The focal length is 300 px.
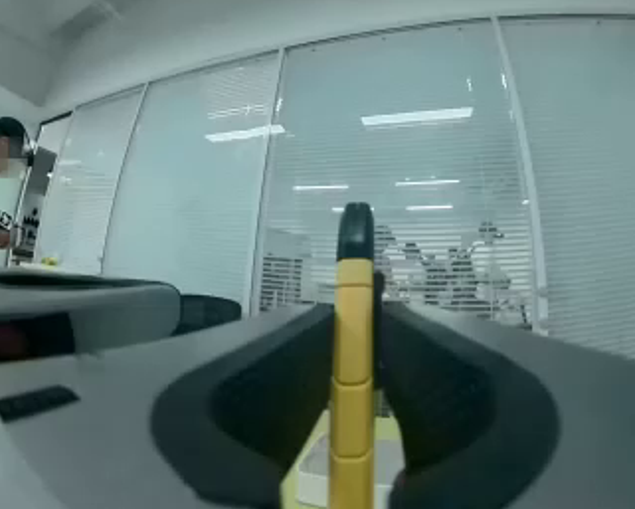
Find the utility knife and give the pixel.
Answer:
[355, 448]

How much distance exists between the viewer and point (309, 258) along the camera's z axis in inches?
47.01

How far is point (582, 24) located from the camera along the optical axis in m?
0.72

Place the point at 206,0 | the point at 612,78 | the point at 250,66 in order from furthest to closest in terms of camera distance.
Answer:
the point at 206,0
the point at 250,66
the point at 612,78

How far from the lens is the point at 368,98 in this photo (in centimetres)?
110.9

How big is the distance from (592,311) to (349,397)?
1116 millimetres

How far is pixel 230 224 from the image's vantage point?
4.370 ft

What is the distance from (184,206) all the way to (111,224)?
637 mm

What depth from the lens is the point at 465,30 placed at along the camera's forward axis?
0.94 metres

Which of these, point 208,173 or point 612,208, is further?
point 208,173

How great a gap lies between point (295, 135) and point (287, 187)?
9.26 inches

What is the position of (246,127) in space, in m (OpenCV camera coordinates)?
(-0.358, -0.589, 1.338)

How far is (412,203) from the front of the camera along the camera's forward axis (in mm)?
1037

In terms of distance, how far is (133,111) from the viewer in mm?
1735

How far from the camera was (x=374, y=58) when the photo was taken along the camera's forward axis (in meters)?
1.10

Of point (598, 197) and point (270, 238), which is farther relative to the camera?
point (270, 238)

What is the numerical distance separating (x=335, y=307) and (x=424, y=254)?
3.208 feet

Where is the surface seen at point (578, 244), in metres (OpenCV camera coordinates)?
(0.860, 0.028, 0.801)
